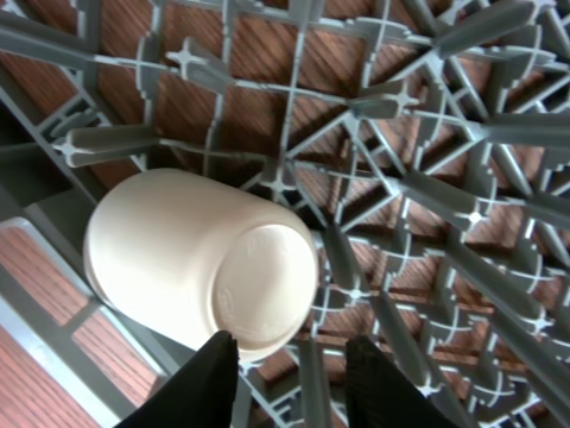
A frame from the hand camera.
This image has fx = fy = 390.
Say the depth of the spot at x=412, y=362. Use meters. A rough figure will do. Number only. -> 0.17
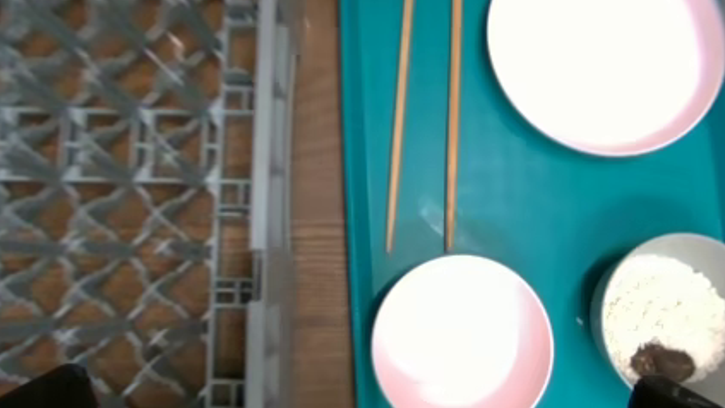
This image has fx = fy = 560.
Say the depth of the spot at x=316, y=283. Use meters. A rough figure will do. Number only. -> 0.42
